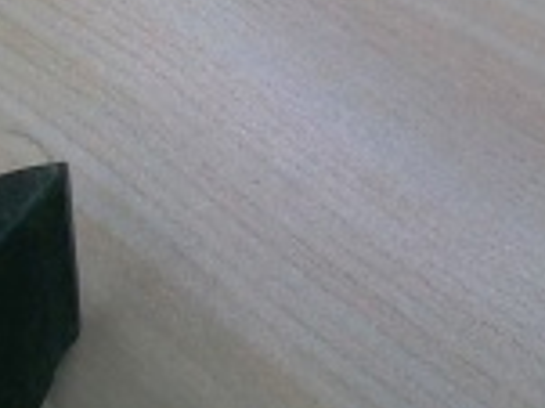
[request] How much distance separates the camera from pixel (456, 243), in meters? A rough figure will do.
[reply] approx. 0.11 m
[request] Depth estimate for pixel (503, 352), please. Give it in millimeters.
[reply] approx. 100 mm
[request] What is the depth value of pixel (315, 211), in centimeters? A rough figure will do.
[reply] approx. 11 cm
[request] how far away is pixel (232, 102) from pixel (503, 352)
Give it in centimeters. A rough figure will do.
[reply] approx. 5 cm
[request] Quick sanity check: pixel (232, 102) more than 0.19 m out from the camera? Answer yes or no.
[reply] no
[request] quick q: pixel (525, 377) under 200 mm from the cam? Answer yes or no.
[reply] yes
